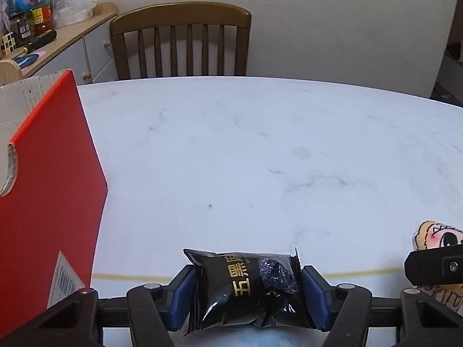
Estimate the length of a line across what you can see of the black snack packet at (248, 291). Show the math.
True size ≈ 3.4 cm
Opposite edges: (247, 253), (250, 323)
Size in pixels = √((250 - 247)² + (323 - 253)²) = 70 px
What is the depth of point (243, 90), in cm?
36.9
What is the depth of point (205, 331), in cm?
15.8
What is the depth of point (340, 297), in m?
0.103
